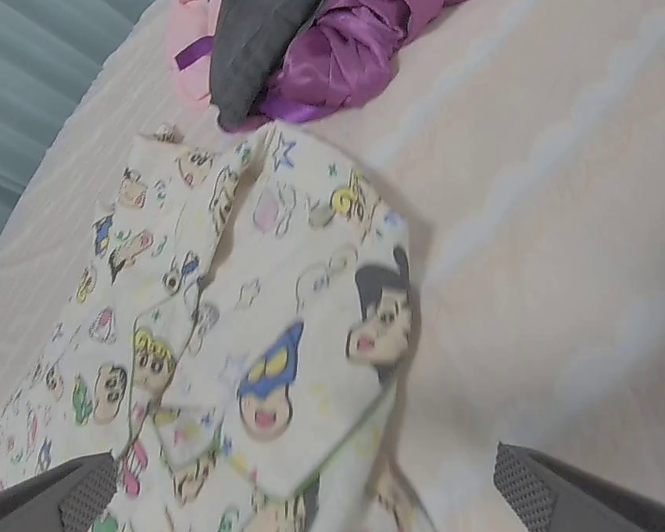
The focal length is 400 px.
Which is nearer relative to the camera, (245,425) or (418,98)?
(245,425)

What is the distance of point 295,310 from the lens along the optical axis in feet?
0.68

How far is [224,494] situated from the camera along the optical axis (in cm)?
18.2

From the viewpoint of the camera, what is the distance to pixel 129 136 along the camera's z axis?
53.2 centimetres

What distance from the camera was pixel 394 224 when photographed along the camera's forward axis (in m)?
0.17

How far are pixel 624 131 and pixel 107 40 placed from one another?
1619 millimetres

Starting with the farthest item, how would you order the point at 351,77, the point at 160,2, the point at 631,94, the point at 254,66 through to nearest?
the point at 160,2 → the point at 254,66 → the point at 351,77 → the point at 631,94

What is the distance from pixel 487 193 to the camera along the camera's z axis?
0.576 feet

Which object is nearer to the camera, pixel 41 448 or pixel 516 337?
pixel 516 337

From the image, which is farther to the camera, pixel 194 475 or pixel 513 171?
pixel 194 475

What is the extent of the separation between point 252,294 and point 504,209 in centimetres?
14.4

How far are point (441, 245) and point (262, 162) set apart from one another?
13.2cm

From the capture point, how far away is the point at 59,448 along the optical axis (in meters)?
0.31

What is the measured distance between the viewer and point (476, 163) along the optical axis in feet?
0.61

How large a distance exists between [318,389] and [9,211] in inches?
72.89

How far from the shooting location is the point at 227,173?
0.25 metres

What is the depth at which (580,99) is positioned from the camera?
0.16 m

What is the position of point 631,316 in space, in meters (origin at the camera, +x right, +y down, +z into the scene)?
(0.104, 0.018, 0.124)

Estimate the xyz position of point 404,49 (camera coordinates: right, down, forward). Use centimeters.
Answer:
(4.9, -14.0, 24.3)

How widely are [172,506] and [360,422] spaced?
14.3 centimetres

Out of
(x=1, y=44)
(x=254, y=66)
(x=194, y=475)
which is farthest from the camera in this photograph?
(x=1, y=44)

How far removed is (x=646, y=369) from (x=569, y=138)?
99 millimetres

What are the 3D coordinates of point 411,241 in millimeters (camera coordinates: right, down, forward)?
(38, -12, 191)
